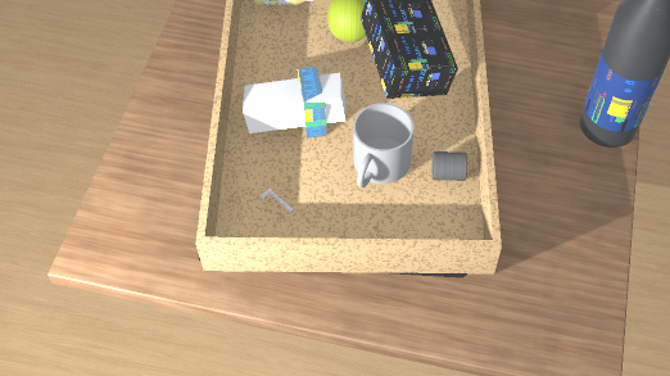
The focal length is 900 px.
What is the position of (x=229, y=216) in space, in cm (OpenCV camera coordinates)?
(-15.1, 4.0, 128.3)

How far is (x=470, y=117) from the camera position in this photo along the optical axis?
137.3 cm

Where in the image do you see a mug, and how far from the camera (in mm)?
(384, 135), 1347 mm

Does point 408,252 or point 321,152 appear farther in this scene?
point 321,152

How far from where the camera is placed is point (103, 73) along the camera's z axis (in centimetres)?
260.0

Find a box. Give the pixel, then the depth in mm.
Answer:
[312, 108], 1300 mm

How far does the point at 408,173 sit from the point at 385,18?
0.233 metres

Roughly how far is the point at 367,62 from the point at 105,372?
1.087 metres

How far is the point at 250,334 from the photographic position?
214.5 cm

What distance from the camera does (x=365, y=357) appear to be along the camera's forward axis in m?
2.106

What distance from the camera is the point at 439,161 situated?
127.9cm

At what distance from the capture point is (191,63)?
144.6 centimetres

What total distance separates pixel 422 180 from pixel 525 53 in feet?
1.005

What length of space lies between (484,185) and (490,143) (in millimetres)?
60

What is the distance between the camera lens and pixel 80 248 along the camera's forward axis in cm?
126.3

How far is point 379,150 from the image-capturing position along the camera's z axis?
48.85 inches

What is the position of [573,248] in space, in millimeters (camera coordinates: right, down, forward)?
(334, 84, 1247)
